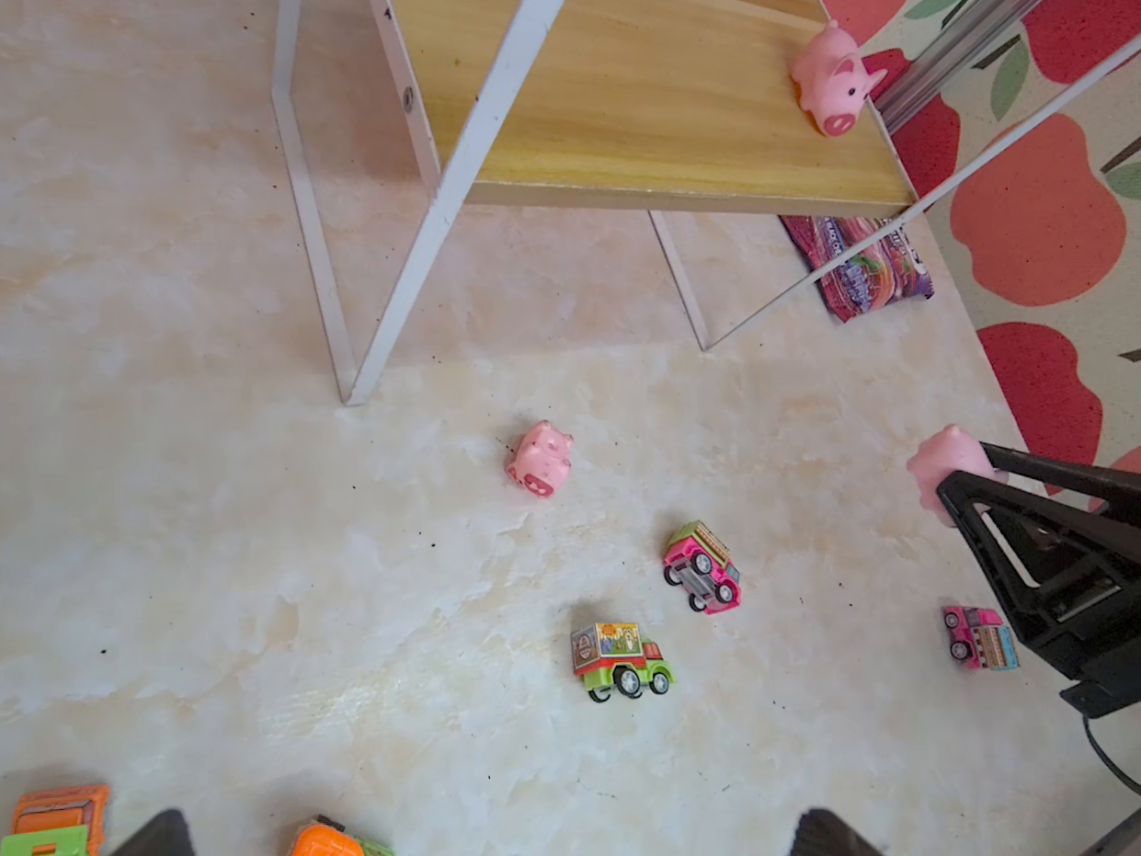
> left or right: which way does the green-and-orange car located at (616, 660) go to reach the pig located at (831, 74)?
right
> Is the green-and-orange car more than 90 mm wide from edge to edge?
no
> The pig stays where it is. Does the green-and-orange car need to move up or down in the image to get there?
up
